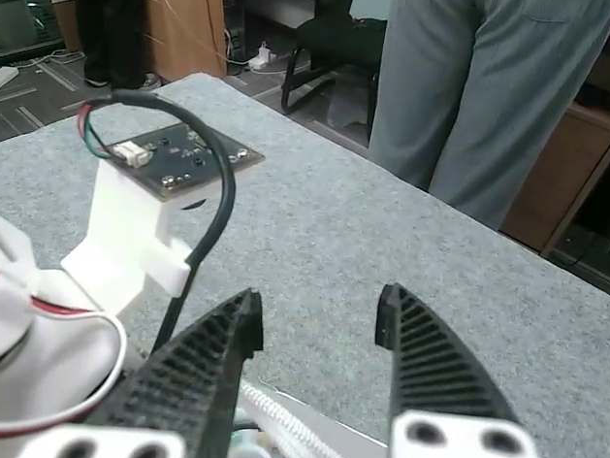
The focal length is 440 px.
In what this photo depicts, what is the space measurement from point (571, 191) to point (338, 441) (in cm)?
101.3

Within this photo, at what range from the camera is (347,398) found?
0.348 m

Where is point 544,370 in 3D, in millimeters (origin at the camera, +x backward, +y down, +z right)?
(-379, 120, 204)

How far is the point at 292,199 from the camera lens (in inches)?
19.54

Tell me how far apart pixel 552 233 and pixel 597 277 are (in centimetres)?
25.4

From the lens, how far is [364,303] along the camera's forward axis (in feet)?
1.346

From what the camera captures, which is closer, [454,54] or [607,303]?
[607,303]

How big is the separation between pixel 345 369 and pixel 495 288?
6.98 inches

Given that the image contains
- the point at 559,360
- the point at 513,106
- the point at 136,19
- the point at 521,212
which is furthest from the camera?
the point at 136,19

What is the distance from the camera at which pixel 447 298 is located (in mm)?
422

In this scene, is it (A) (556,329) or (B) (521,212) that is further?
(B) (521,212)

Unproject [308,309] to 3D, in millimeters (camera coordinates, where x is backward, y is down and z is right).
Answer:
(-400, 73, 3)

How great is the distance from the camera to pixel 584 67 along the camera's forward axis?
62.7 cm

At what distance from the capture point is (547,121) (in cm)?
68.6

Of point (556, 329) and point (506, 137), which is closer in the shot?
point (556, 329)

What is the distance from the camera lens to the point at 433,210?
0.506 meters

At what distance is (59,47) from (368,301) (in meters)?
2.349

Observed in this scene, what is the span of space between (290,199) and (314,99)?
1460mm

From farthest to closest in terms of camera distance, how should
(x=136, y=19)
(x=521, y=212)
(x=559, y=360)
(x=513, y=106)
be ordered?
(x=136, y=19)
(x=521, y=212)
(x=513, y=106)
(x=559, y=360)

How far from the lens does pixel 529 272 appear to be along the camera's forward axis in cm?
45.3

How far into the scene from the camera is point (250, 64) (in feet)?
6.673

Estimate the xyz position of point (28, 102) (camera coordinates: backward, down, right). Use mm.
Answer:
(-1739, -504, -1101)

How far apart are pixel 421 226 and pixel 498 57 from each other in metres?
0.334
